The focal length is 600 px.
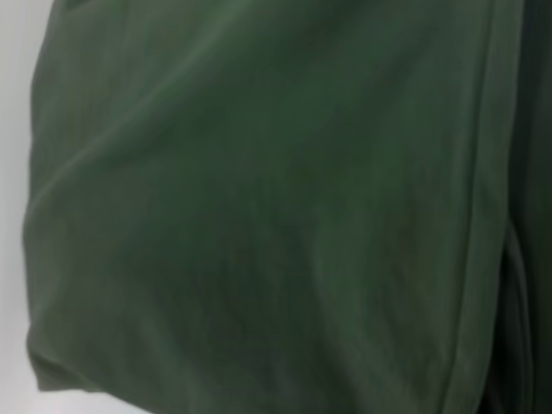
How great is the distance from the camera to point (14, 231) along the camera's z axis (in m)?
0.38

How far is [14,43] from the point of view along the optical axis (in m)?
0.42

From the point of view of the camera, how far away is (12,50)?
423 mm

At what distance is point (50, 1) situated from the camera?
404 mm

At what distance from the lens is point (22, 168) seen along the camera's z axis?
0.39 meters

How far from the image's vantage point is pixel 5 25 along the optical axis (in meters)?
0.43

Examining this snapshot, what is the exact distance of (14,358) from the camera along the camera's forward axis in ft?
1.19

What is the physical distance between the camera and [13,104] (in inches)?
16.15
